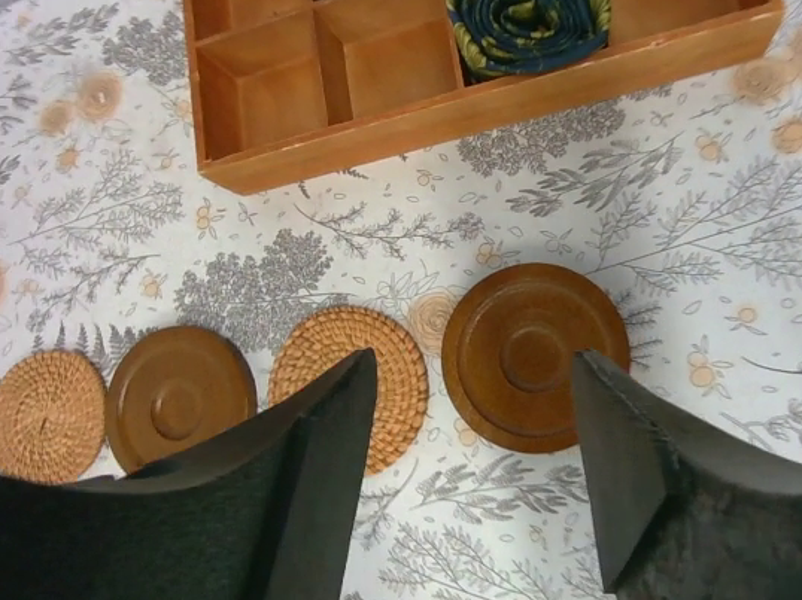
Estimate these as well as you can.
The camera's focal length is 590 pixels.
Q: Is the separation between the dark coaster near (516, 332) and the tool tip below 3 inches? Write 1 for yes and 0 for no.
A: 0
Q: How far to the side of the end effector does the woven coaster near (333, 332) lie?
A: left by 3.6 inches
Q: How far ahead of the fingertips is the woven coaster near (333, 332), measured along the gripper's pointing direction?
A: approx. 5.3 inches
